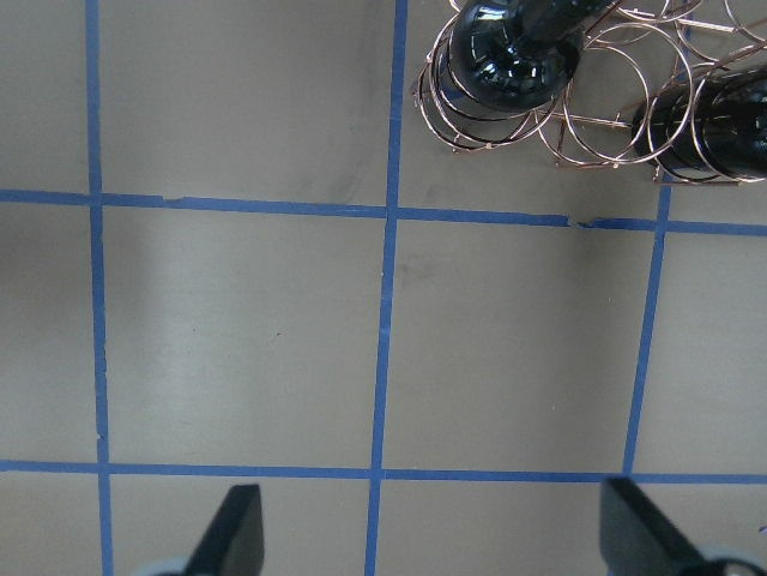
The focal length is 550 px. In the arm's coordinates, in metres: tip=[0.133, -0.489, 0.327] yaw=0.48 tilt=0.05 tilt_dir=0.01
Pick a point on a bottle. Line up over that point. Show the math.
Bottle: pixel (512, 48)
Going straight down, the gripper lands at: (383, 311)
Gap right in the picture ~ 0.059 m
Gap up in the picture ~ 0.163 m
Picture right, in the arm's axes = (cos(yaw), sin(yaw)) = (cos(0.48), sin(0.48)) = (0.887, 0.462)
Picture up, in the arm's axes = (-sin(yaw), cos(yaw)) = (-0.462, 0.887)
Move = gap right * picture right + gap up * picture up = 0.059 * (0.887, 0.462) + 0.163 * (-0.462, 0.887) = (-0.023, 0.172) m
Target = tip + move = (0.133, -0.489) + (-0.023, 0.172) = (0.110, -0.317) m
Distance to move = sqrt((-0.023)**2 + 0.172**2) = 0.174 m
Lined up before moving (within 0.02 m)? 0.174 >= 0.02, so no
